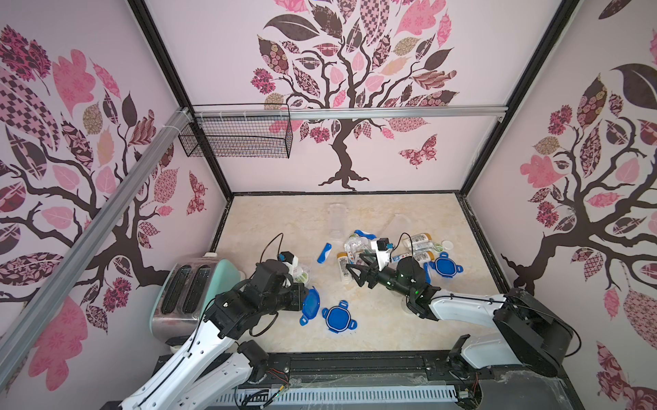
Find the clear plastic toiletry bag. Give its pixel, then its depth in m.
(355, 244), 1.020 m
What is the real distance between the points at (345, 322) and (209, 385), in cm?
43.1
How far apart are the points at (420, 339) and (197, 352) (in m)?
0.666
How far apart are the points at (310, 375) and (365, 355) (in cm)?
18.0
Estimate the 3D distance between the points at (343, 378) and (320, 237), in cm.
52.3
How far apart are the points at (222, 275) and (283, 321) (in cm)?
26.5
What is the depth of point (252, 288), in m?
0.524
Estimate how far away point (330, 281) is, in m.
0.941
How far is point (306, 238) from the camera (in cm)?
106.6
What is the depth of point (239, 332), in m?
0.483
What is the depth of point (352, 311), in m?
0.873
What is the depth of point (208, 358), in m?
0.450
